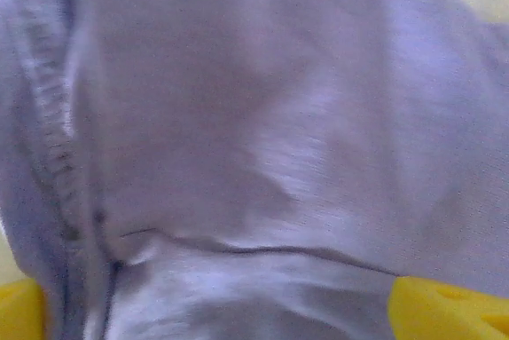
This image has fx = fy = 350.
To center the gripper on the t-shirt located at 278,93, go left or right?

right

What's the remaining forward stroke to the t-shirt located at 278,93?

3.7 centimeters

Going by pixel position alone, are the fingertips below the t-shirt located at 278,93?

yes

